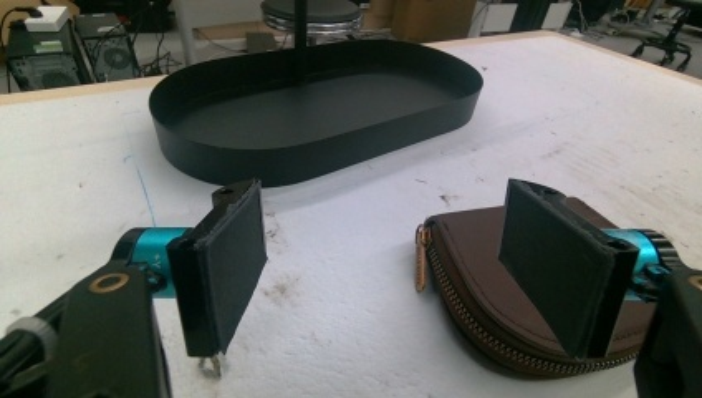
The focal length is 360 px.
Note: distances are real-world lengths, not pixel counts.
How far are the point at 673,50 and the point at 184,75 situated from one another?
159.47 inches

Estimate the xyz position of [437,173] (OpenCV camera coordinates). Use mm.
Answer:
(65, -18, 262)

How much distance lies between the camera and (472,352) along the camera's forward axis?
0.157 meters

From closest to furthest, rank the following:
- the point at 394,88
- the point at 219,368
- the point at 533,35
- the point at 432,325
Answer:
the point at 219,368 → the point at 432,325 → the point at 394,88 → the point at 533,35

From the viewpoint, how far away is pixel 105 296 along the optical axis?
0.060 metres

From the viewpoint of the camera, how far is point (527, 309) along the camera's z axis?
0.146m

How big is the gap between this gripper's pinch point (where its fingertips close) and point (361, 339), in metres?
0.071

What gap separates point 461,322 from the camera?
0.512 ft

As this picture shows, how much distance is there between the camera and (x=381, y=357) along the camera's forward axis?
0.152 meters

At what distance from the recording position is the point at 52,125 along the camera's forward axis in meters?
0.268

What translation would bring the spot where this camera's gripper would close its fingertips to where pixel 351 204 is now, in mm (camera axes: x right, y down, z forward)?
(-9, -2, 113)

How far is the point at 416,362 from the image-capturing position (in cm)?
15.1

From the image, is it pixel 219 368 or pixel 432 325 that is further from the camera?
pixel 432 325

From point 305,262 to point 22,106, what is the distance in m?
0.282

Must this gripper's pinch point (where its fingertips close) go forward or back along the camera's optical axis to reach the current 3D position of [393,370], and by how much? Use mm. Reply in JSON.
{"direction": "forward", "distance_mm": 36}

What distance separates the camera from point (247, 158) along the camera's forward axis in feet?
0.705

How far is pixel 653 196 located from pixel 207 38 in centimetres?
228.9

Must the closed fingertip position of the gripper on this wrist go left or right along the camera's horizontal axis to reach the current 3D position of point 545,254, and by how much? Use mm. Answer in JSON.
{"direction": "right", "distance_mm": 37}

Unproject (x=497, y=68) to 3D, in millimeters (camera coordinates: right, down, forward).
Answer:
(199, -173, 479)

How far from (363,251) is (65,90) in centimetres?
31.4

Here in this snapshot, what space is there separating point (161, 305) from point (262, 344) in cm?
5.2

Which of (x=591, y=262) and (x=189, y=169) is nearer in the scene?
(x=591, y=262)

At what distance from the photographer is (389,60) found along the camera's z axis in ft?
1.305

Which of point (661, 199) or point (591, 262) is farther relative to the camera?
point (661, 199)

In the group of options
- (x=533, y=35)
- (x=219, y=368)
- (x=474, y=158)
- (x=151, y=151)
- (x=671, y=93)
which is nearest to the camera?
(x=219, y=368)

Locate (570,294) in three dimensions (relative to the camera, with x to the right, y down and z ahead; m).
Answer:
(0.048, 0.021, 0.077)

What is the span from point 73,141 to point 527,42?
65.4cm
